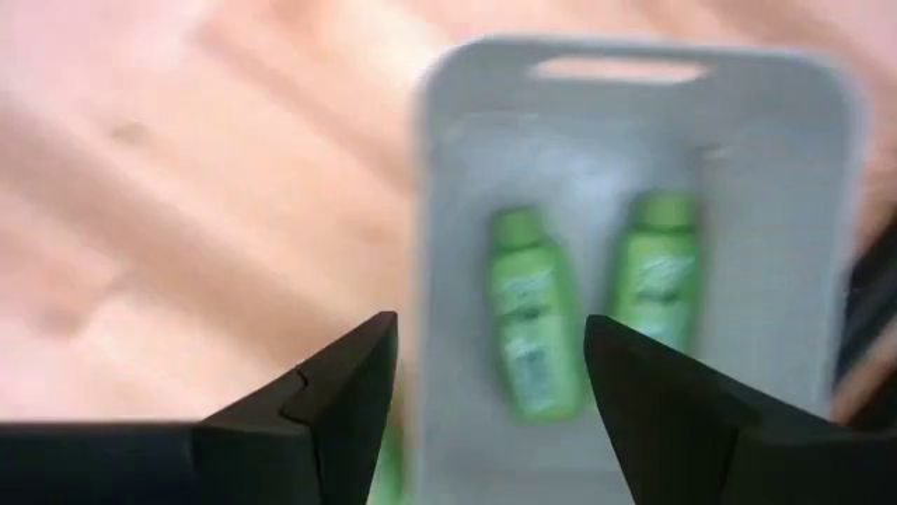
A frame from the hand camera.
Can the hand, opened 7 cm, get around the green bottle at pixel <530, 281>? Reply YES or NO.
YES

